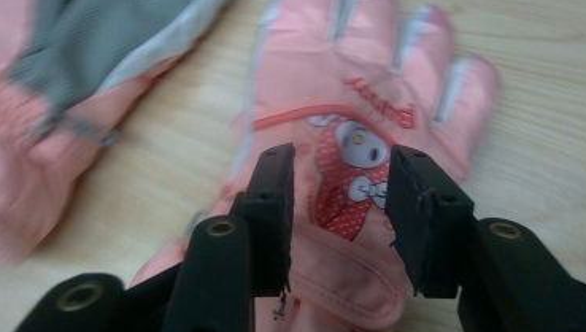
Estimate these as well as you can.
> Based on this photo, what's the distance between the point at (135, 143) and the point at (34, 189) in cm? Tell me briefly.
My estimate is 4.9 centimetres.
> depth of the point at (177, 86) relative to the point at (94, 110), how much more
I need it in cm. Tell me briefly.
My estimate is 2.5 centimetres.
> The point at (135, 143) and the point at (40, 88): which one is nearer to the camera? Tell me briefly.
It looks like the point at (40, 88) is nearer.
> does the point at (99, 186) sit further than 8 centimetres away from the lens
yes
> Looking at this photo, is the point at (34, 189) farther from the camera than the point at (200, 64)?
no
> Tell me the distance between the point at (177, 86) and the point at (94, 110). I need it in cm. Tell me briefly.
Best guess: 4.3 centimetres.
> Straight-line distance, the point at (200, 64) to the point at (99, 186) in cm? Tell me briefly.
About 8.3 centimetres apart.
